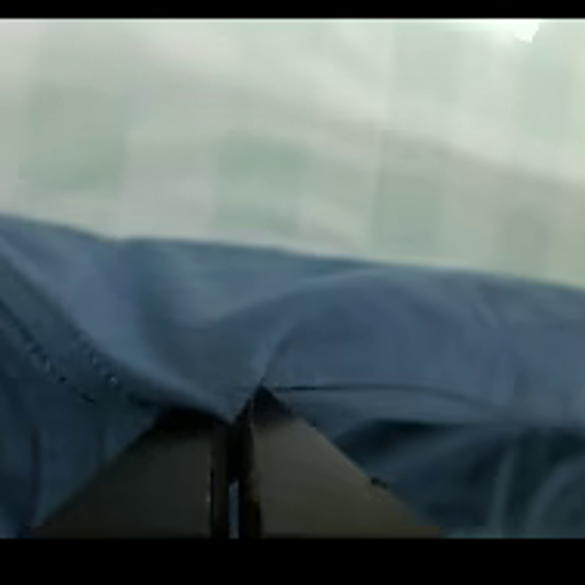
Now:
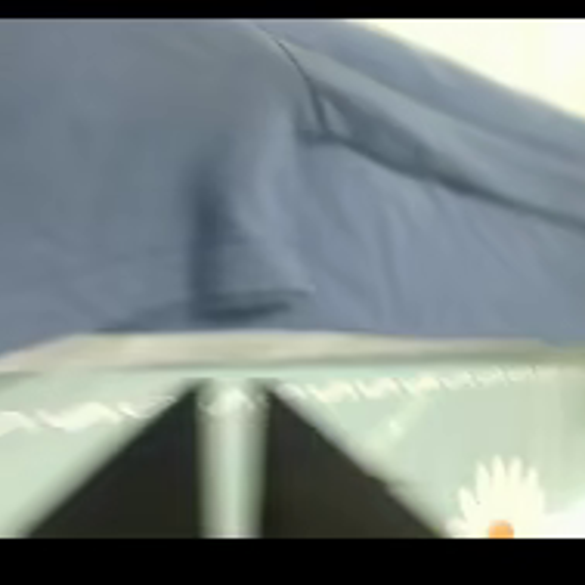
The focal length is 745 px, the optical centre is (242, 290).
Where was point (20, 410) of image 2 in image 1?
out of view
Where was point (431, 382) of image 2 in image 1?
out of view
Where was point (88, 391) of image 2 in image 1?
out of view
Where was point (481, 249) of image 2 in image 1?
out of view
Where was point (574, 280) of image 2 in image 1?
out of view
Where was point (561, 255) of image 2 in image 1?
out of view
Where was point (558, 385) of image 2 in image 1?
out of view
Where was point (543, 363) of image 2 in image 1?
out of view
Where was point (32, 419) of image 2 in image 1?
out of view
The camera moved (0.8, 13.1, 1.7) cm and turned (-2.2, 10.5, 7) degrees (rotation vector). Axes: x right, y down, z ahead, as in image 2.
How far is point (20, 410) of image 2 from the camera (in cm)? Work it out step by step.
Same point in image 1: out of view, so can't triangulate
Depth ≈ 27.8 cm
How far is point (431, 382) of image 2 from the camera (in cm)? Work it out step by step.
Same point in image 1: out of view, so can't triangulate
Depth ≈ 42.7 cm
